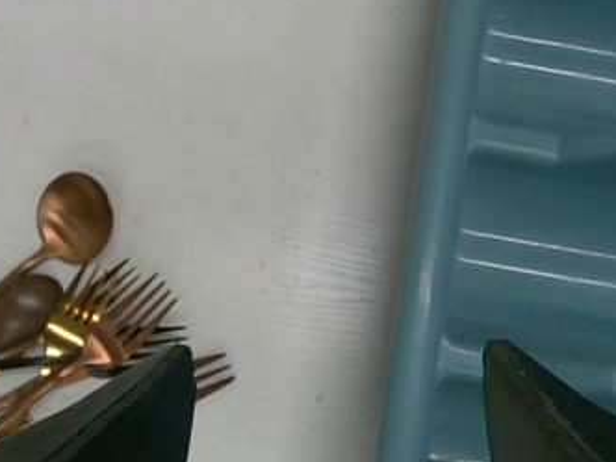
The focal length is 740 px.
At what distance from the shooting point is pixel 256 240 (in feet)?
1.397

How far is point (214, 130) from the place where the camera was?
1.451ft

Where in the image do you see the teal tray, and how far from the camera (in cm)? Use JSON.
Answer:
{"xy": [431, 184], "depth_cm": 34.0}

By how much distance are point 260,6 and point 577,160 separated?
21.6 cm

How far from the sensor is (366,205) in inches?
16.94

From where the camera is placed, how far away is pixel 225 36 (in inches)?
17.99

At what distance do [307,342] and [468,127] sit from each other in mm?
149

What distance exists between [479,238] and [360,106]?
108 millimetres

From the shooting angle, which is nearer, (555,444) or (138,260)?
(555,444)

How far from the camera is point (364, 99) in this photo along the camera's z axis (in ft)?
1.464

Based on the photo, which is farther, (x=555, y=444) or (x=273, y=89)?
(x=273, y=89)

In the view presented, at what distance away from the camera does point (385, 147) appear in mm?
439

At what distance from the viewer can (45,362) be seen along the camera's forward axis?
0.405 metres

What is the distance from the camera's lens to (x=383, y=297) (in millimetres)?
417

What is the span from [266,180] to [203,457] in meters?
0.160

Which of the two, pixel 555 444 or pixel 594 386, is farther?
pixel 594 386

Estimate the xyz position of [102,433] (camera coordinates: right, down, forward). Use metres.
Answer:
(-0.027, 0.027, 0.099)

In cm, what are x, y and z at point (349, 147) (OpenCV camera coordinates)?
(2.5, -4.9, 43.9)
